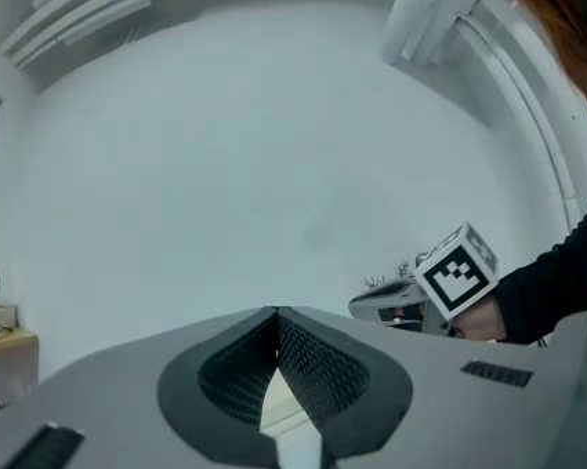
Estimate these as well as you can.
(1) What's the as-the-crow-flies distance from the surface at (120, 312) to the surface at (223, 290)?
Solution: 462 millimeters
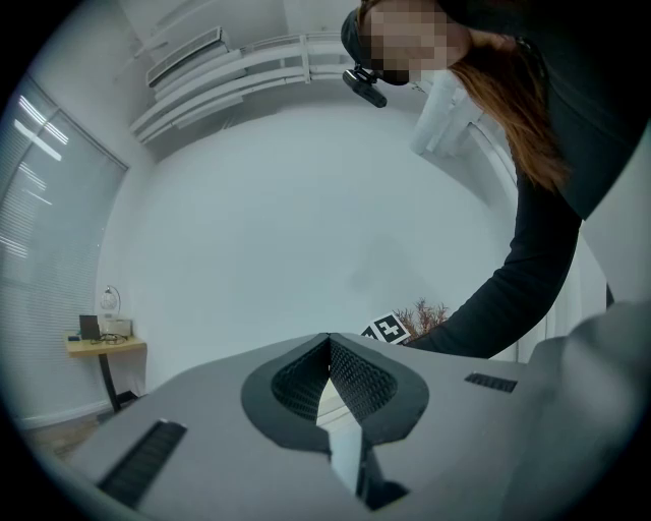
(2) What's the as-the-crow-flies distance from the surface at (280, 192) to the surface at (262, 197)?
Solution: 109 millimeters
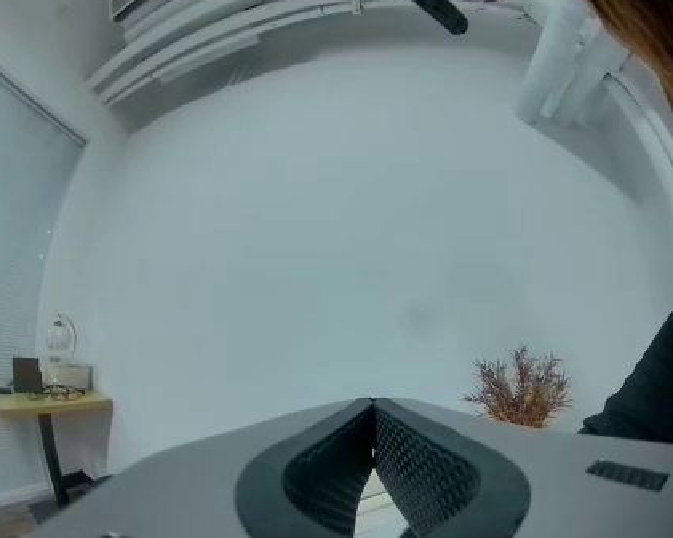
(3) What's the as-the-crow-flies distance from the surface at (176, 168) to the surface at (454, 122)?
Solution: 1481 millimeters
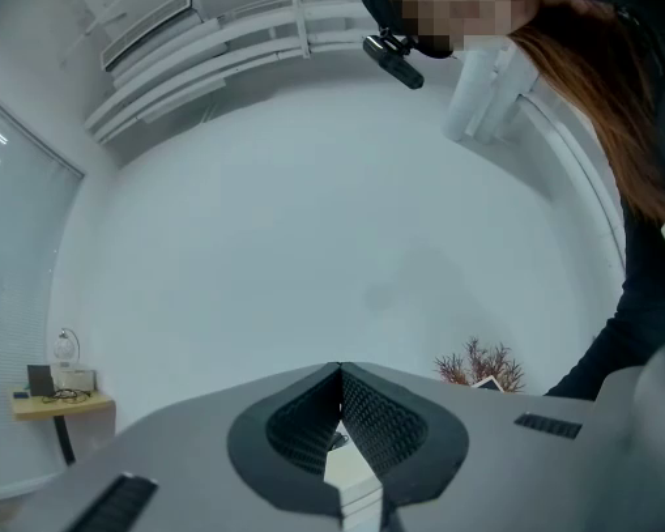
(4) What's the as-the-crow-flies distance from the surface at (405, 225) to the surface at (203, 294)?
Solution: 901 millimeters
